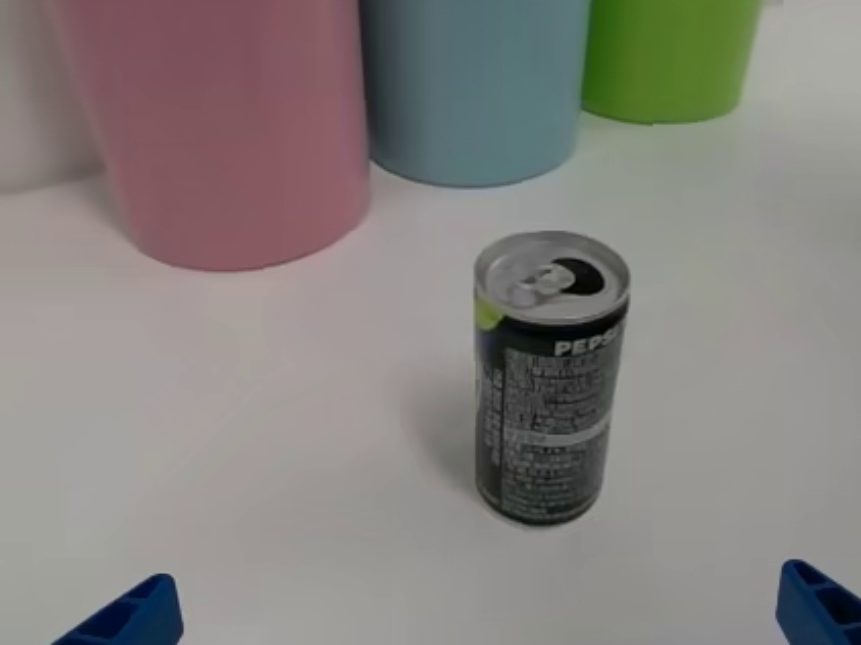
The maximum extent of the small silver-grey metal can is roughly 11.3 cm.
In reality, the small silver-grey metal can is 4.9 cm wide.
